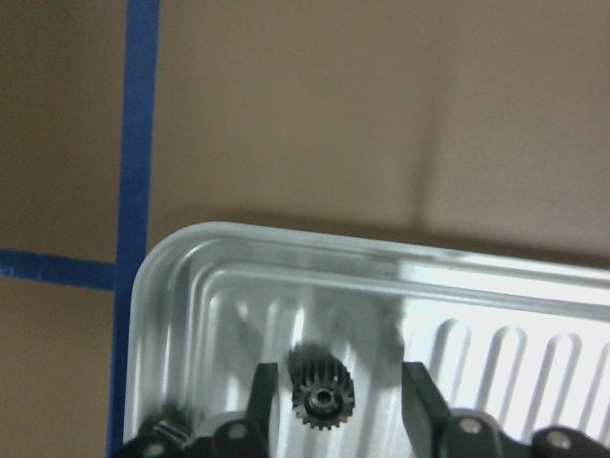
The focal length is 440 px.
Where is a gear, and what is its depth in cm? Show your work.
Location: (322, 385)
Edge pixels: (323, 358), (323, 427)
Size in pixels = 427 - 358 = 69 px
Real size ~ 2.3 cm
Depth = focal length * real size / size in pixels = 440 * 2.3 / 69 = 14.7 cm
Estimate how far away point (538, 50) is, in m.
0.138
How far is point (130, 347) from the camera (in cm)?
14.9
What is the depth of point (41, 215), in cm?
14.9
